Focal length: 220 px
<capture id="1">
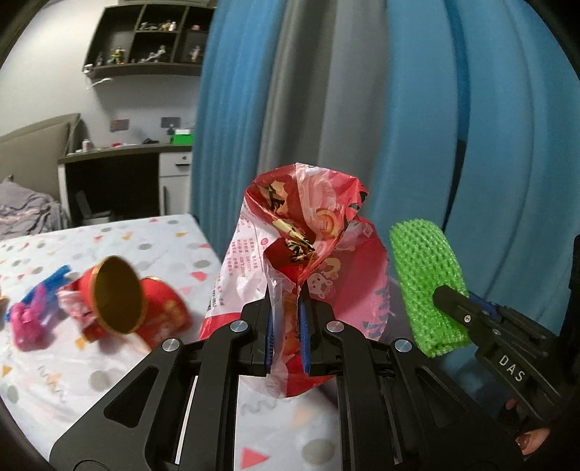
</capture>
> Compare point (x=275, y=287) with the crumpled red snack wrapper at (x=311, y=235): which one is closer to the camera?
Point (x=275, y=287) is the nearer one.
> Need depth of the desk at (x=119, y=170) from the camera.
111.2 centimetres.
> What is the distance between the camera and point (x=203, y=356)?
Looks like 6.0 centimetres.
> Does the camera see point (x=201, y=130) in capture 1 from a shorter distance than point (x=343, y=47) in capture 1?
nope
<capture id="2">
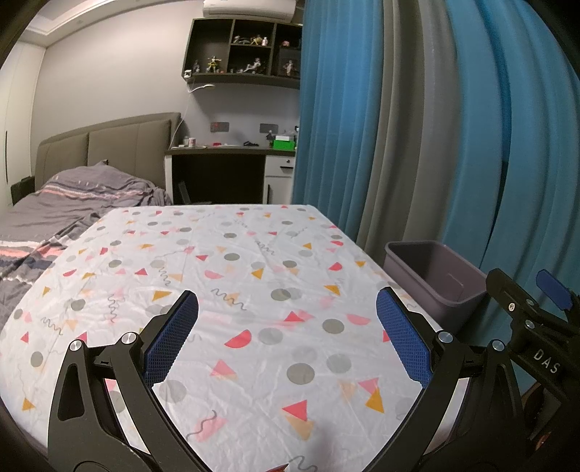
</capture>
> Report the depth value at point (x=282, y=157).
It's roughly 147.8 centimetres from the lens.
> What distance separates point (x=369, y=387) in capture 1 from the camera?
I'd estimate 4.8 centimetres.
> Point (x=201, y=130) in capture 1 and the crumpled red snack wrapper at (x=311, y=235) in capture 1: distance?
I get 112.2 centimetres.
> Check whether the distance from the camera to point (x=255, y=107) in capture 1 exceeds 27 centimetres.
yep
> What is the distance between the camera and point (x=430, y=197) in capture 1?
It's roughly 28.8 centimetres from the lens.
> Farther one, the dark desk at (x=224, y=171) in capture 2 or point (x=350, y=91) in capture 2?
The dark desk at (x=224, y=171) in capture 2 is further.
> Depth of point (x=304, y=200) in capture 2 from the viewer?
It's 135.1 centimetres away.
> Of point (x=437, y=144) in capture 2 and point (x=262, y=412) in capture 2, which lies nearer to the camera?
Point (x=262, y=412) in capture 2, by the look of it.
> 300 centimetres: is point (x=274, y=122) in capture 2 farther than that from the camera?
nope
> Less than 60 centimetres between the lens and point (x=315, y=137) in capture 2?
nope
